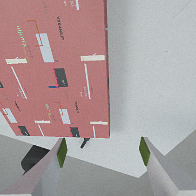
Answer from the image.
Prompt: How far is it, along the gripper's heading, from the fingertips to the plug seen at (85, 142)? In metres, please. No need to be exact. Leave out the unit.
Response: 0.10

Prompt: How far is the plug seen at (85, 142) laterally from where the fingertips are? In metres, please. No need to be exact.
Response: 0.03 left

